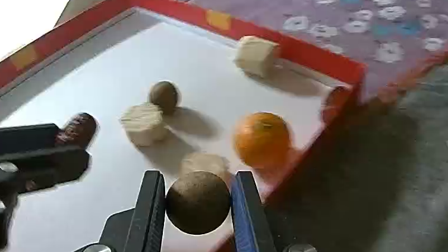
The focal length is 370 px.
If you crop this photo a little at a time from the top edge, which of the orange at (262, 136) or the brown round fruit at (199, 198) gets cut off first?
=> The orange.
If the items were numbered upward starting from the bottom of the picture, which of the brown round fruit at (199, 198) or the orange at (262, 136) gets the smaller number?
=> The brown round fruit.
